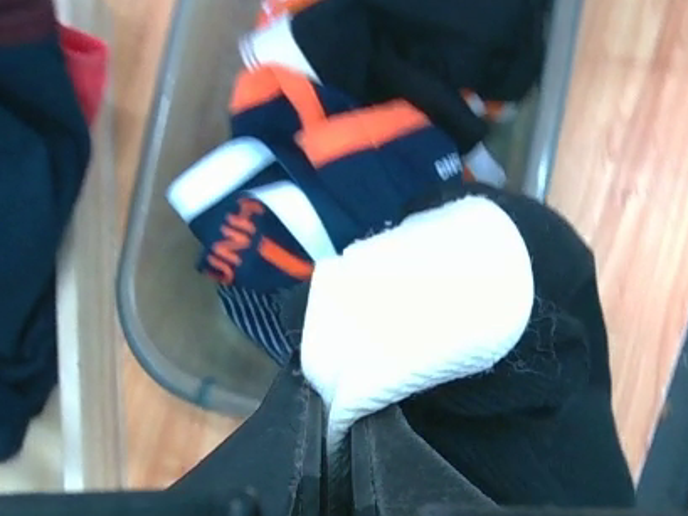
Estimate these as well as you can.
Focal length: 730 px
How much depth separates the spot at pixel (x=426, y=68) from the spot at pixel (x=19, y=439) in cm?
10.5

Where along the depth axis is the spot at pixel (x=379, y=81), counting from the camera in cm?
43.5

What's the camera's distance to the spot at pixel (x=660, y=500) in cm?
44.1

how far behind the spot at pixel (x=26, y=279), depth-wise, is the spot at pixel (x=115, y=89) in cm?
11.3

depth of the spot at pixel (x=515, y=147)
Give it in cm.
46.7

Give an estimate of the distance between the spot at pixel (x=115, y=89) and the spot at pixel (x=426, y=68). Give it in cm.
27.3

